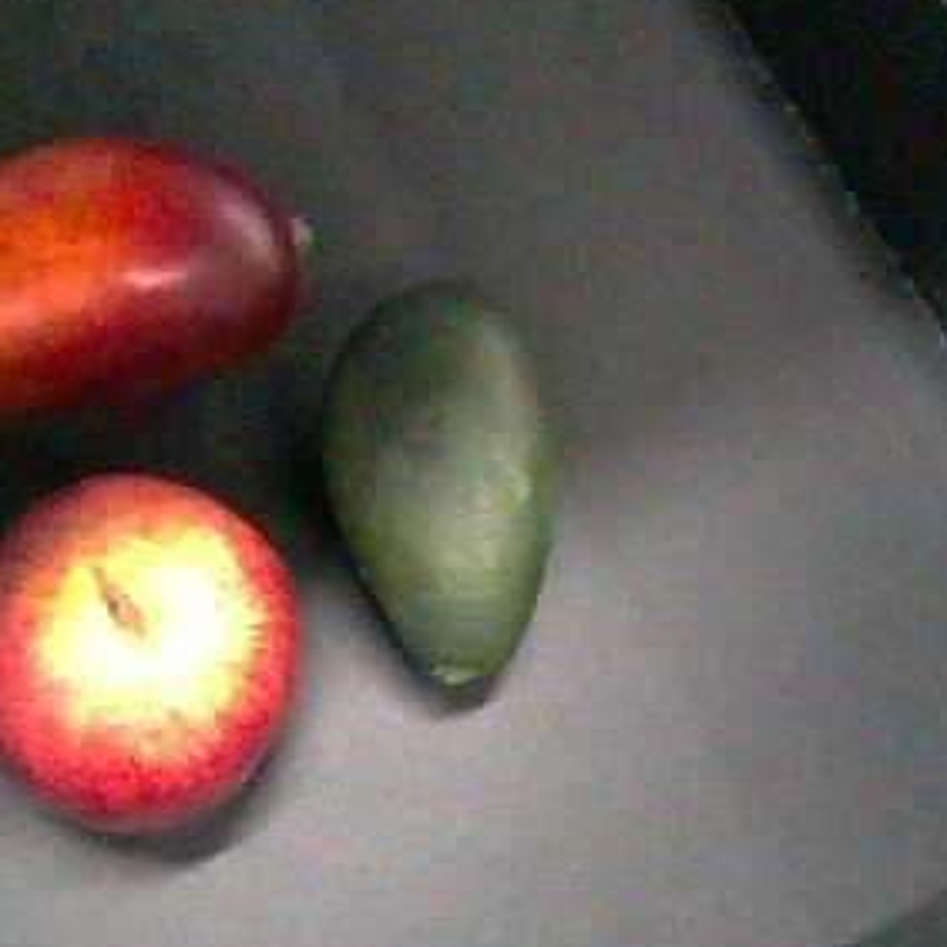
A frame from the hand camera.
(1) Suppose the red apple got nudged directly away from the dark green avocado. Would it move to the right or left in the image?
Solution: left
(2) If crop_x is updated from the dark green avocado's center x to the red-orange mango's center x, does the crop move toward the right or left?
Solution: left
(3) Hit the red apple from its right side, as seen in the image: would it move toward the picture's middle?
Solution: no
